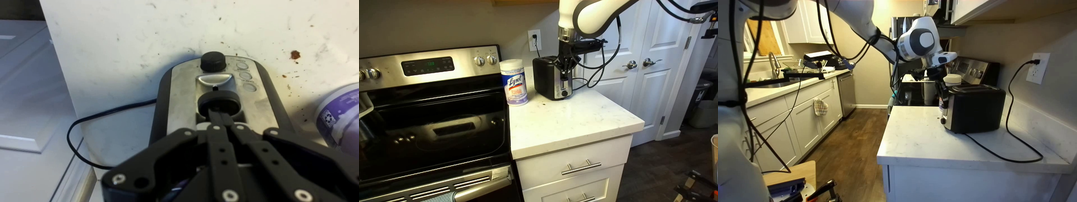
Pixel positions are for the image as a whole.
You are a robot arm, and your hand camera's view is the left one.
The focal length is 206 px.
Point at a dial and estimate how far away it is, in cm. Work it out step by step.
Pixel: (213, 62)
Endpoints: (200, 62), (225, 62)
Size in pixels = 225 - 200 = 25 px
Actual size ~ 2.6 cm
Distance from the camera = focal length * actual size / size in pixels = 206 * 2.6 / 25 = 21.4 cm
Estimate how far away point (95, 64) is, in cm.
28.9
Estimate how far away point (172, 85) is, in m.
0.223
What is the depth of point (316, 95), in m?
0.292
